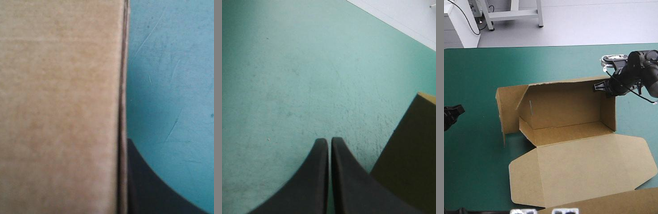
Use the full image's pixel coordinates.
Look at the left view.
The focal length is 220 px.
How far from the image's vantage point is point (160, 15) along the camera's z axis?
225 millimetres

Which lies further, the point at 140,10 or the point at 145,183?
the point at 140,10

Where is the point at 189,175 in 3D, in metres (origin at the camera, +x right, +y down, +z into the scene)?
(0.090, 0.074, 0.242)

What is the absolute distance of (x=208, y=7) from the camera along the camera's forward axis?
0.709 feet

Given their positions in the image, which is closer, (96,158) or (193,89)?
(96,158)

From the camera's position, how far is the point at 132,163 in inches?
3.64

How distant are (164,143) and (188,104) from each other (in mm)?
50

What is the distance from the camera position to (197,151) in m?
0.237

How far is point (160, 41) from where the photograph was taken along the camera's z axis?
0.228 m

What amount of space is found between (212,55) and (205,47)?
0.039 ft

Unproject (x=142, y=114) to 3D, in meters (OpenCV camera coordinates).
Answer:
(0.039, 0.008, 0.242)

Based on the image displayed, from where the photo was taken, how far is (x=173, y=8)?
0.727 ft

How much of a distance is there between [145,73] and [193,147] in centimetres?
9.5

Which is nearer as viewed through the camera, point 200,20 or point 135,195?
point 135,195

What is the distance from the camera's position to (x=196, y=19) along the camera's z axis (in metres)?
0.219

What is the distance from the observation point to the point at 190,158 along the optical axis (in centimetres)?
24.0

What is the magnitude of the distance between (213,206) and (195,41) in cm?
17.7
